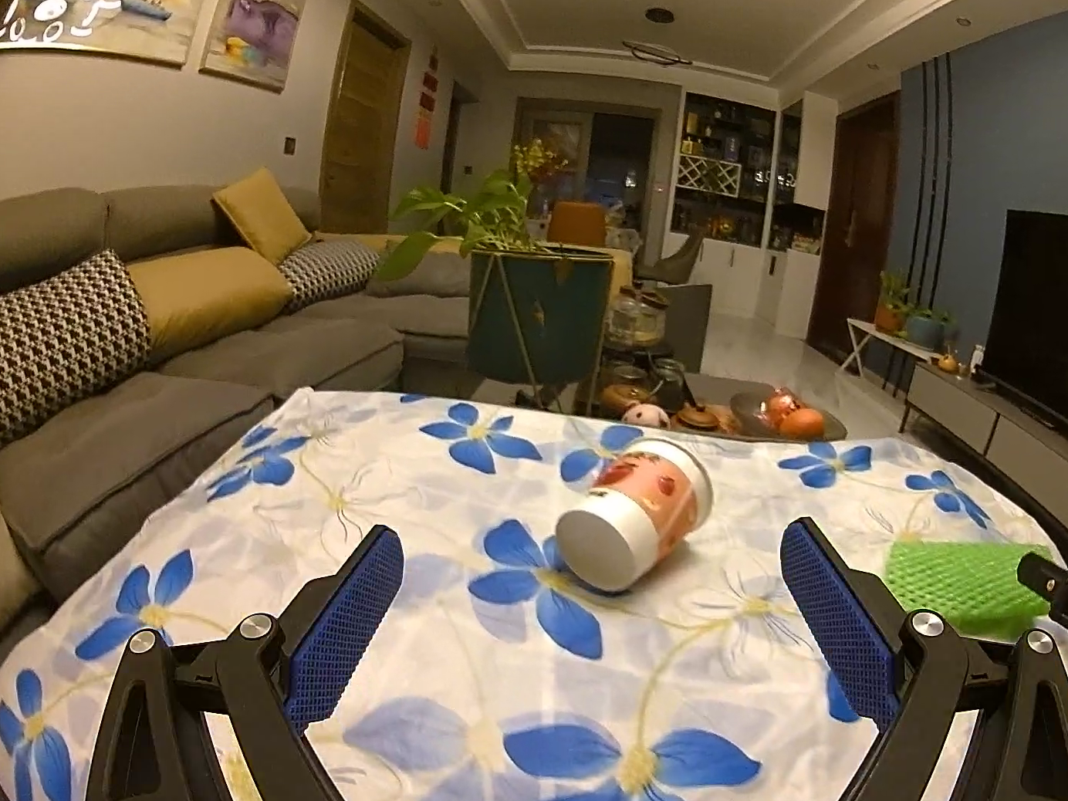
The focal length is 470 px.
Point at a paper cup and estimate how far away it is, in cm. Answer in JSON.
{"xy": [651, 498], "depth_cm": 25.5}
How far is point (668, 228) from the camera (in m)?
4.686
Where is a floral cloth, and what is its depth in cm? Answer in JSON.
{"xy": [668, 738], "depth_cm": 16.3}
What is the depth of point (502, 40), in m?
3.497
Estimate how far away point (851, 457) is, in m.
0.411
